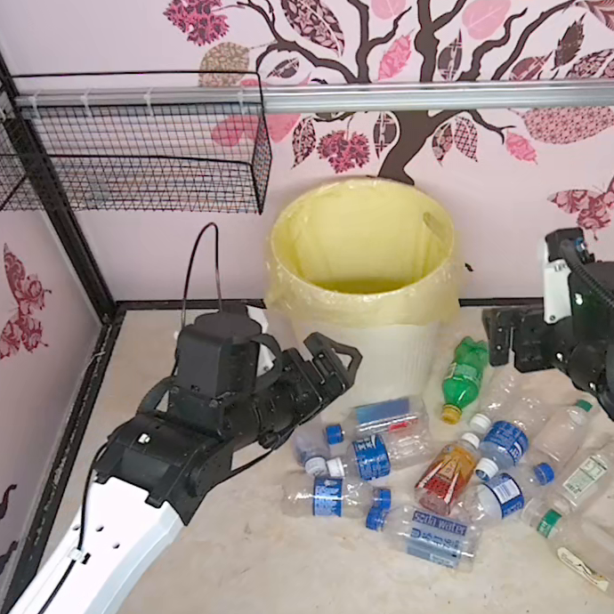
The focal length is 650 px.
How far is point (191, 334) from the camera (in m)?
0.518
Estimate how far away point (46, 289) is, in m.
1.075
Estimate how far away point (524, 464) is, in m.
0.996
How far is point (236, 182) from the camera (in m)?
0.863
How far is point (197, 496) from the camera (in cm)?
50.2
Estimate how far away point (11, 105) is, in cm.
91.4
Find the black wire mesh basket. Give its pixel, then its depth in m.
(9, 191), 0.900 m
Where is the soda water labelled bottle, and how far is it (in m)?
(439, 539), 0.874 m
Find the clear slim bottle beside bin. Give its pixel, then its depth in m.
(311, 445), 1.012 m
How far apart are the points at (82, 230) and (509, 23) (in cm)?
77.6
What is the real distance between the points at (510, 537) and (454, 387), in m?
0.253
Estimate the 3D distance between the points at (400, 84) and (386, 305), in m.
0.351
